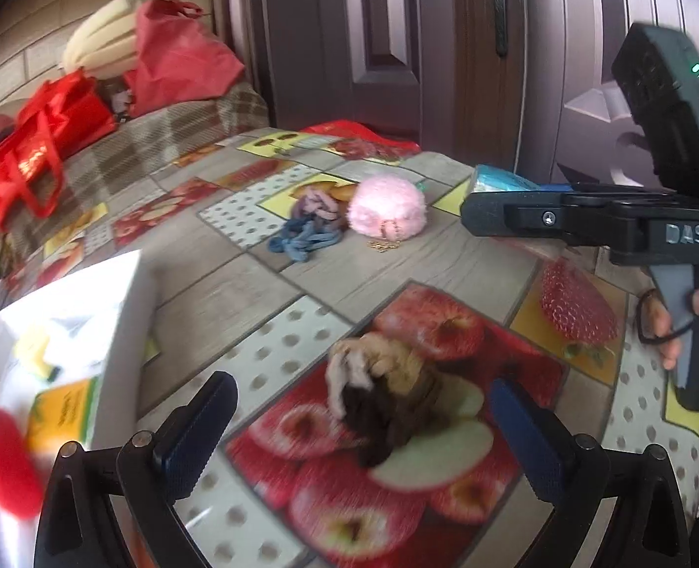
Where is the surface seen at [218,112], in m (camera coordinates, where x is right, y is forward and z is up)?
(-0.314, 0.590, 0.407)

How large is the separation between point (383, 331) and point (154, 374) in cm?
15.1

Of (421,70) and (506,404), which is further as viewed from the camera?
(421,70)

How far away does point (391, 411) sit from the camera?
4.91 inches

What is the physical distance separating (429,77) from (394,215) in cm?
53.7

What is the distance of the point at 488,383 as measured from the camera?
14.2 centimetres

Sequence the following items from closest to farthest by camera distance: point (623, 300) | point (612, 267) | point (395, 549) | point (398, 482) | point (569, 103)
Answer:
point (395, 549), point (398, 482), point (623, 300), point (612, 267), point (569, 103)

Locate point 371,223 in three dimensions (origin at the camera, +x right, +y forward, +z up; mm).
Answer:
(16, 229, 46)

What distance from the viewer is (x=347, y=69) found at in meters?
0.684

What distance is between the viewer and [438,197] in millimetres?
299

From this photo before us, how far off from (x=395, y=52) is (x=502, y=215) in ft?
2.297

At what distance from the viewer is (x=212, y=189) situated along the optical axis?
372 millimetres

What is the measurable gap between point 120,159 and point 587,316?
0.829 metres

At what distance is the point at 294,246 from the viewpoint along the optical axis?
23.3 cm

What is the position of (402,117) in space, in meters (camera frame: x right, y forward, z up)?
(0.127, 0.665, 0.414)

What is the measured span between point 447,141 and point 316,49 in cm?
47.6

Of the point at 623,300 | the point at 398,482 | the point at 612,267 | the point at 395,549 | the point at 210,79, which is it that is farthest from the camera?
the point at 210,79

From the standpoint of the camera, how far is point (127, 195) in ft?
1.434

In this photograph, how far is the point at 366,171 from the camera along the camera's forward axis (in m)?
0.358

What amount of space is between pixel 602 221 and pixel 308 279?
186mm

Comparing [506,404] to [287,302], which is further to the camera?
[287,302]

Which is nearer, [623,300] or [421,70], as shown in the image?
[623,300]

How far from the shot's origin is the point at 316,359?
166mm
